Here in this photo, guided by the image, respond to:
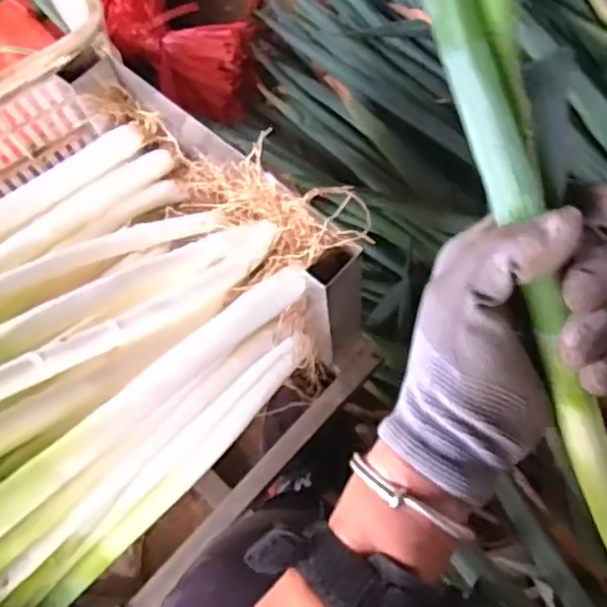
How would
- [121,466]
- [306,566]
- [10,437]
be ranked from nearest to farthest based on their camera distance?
[306,566] < [10,437] < [121,466]

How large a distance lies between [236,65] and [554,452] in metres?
0.620

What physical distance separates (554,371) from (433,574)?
0.097m

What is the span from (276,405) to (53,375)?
0.334 meters

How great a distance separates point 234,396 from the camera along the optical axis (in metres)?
0.538

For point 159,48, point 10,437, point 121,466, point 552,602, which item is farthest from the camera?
point 159,48

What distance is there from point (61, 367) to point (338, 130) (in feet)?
1.636

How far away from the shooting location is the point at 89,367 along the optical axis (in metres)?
0.450

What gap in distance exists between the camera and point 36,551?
17.80 inches

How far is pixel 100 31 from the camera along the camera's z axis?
24.16 inches

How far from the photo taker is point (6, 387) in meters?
0.424

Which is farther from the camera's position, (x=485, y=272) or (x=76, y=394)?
(x=76, y=394)

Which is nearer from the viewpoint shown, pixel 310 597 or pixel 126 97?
pixel 310 597

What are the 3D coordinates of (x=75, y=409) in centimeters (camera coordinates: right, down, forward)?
(-14.7, 6.9, 44.9)

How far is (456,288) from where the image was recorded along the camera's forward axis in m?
0.251

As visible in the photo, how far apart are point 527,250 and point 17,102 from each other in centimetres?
54.9

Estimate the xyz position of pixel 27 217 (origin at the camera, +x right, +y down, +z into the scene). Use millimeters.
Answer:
(-220, -70, 552)

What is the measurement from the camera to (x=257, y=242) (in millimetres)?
494

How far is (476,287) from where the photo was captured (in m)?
0.248

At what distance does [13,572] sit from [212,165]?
324mm

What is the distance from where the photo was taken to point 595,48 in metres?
0.747

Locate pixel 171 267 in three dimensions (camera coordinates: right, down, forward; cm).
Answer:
(-9.8, -2.7, 50.9)
